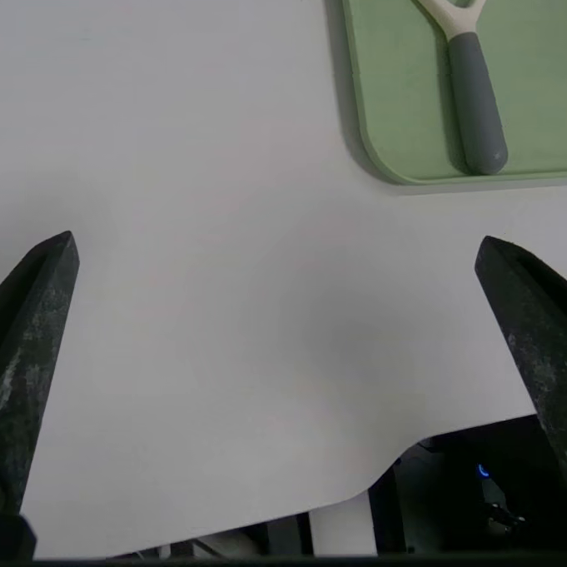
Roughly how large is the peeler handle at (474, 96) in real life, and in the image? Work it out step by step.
Actual size ≈ 8.6 cm
Edges: (462, 34), (490, 173)
Size in the image = √((490 - 462)² + (173 - 34)²) = 142 px
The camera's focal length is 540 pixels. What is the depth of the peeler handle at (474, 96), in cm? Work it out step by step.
Distance from the camera = focal length · actual size / size in the image = 540 · 8.6 / 142 = 32.7 cm
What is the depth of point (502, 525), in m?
0.44
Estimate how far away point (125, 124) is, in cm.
27.5
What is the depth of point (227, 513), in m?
0.27
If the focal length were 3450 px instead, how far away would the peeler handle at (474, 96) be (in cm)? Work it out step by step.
Distance from the camera = focal length · actual size / size in the image = 3450 · 8.6 / 142 = 208.9 cm
